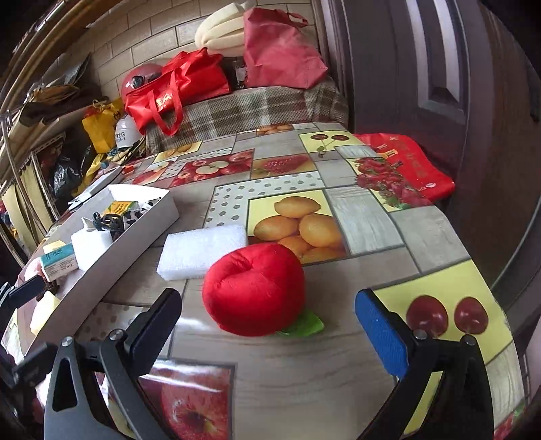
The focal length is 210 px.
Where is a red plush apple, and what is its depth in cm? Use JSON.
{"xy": [254, 288], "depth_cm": 11.3}
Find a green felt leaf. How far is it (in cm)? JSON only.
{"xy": [304, 326], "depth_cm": 13.0}
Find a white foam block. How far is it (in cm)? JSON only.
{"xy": [203, 252], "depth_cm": 18.2}
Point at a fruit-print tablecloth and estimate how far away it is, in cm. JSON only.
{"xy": [304, 379], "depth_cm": 10.4}
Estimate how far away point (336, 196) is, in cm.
24.6
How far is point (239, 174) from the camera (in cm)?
33.5
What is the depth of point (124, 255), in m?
0.20
